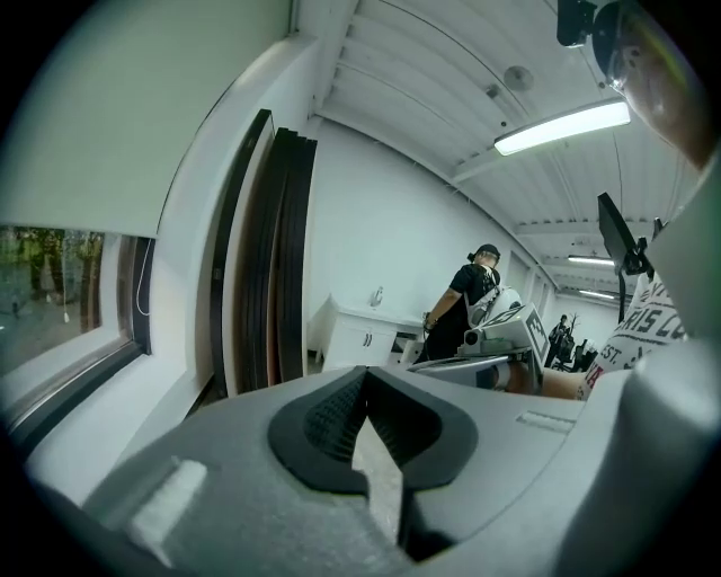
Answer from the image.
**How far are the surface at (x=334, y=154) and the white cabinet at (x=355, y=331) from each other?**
2.00 metres

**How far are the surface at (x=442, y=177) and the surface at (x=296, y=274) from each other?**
2.38 metres

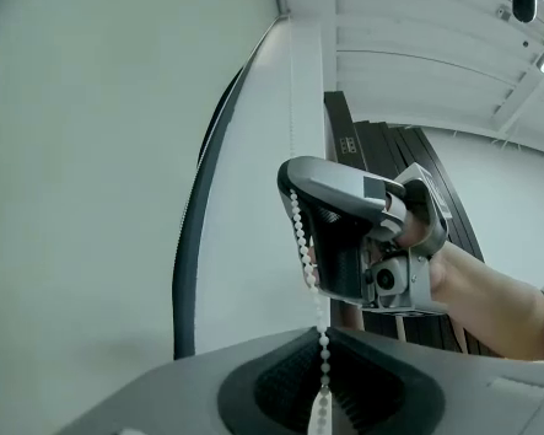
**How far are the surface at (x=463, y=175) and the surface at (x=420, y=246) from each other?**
2.06 metres

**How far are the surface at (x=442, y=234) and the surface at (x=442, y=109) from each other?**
2.23 metres

